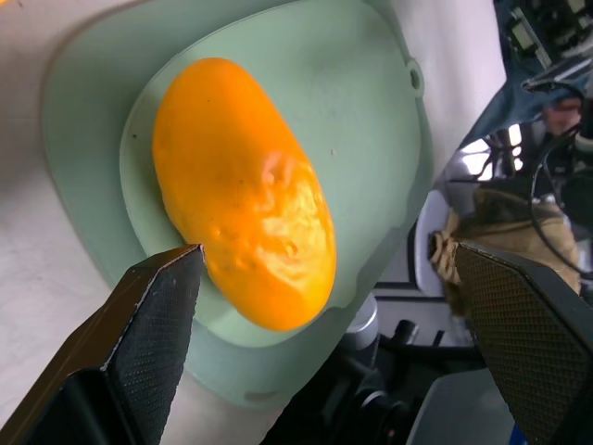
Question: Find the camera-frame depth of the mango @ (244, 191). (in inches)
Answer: 4.7 in.

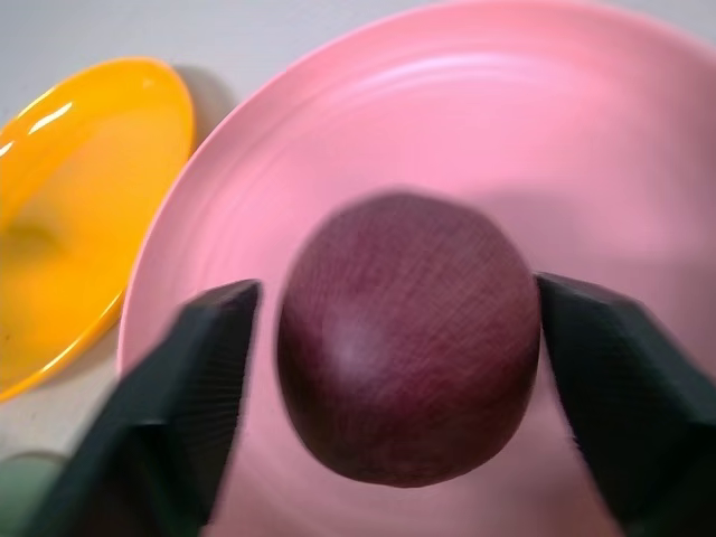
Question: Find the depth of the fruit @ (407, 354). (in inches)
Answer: 2.9 in.

